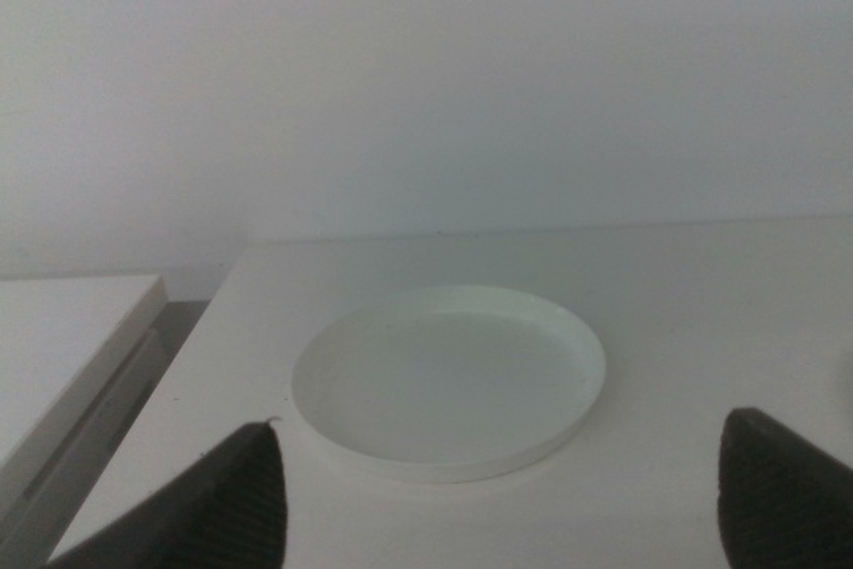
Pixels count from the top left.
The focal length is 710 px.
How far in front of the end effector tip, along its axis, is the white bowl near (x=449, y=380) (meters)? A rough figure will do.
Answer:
0.28
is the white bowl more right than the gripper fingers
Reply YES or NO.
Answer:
NO.
